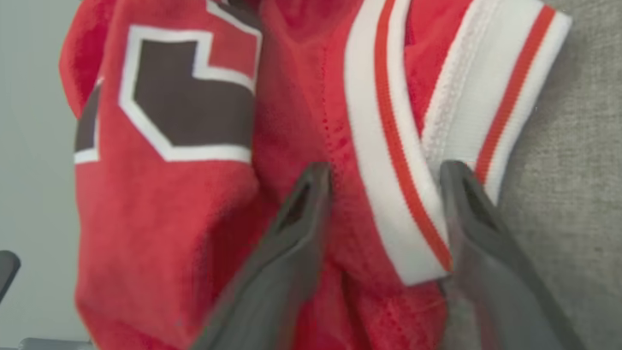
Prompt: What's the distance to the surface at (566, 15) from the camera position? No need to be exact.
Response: 10 cm.

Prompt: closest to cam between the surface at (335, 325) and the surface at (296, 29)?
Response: The surface at (335, 325).

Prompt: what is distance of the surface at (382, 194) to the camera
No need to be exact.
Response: 10 cm.

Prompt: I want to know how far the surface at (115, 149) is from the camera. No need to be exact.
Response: 10 cm.

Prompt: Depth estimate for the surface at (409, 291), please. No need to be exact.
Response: 10 cm.

